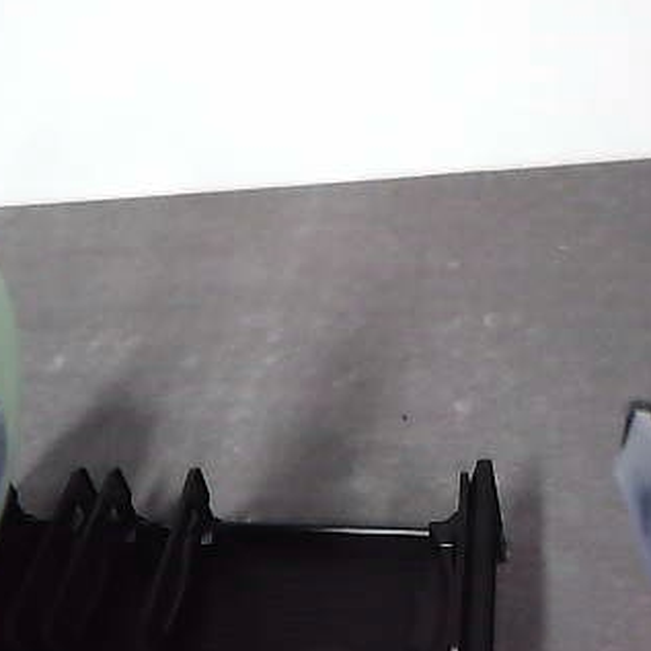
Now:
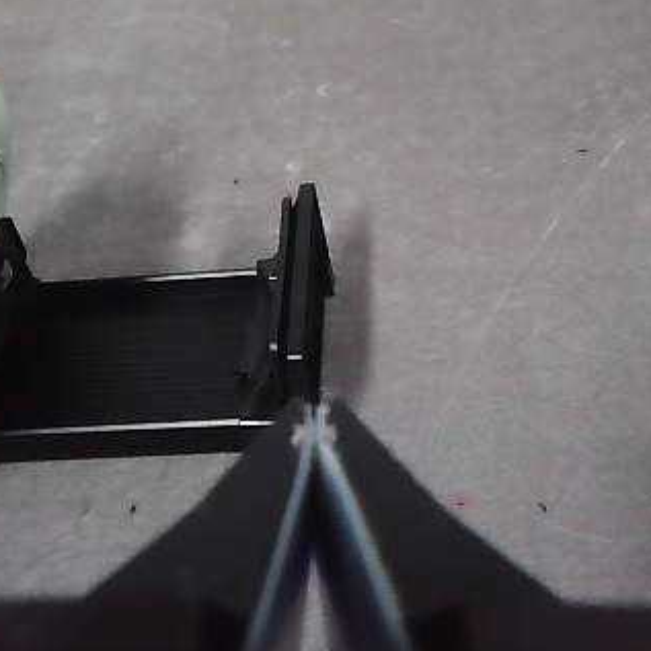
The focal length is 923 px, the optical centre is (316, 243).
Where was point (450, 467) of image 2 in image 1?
out of view
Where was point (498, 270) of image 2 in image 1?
out of view
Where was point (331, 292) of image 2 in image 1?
[502, 558]
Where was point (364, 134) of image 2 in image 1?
[533, 375]
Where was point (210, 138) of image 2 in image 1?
[380, 367]
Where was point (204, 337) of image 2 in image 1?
[376, 599]
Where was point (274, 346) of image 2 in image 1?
[455, 649]
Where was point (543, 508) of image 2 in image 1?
out of view
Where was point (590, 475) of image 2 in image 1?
out of view
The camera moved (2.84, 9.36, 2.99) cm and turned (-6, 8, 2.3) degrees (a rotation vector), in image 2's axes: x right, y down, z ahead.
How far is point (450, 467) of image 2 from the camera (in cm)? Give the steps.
Same point in image 1: out of view, so can't triangulate
Depth by eye ~ 44.7 cm
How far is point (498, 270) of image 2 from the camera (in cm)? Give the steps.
Same point in image 1: out of view, so can't triangulate
Depth by eye ~ 53.1 cm
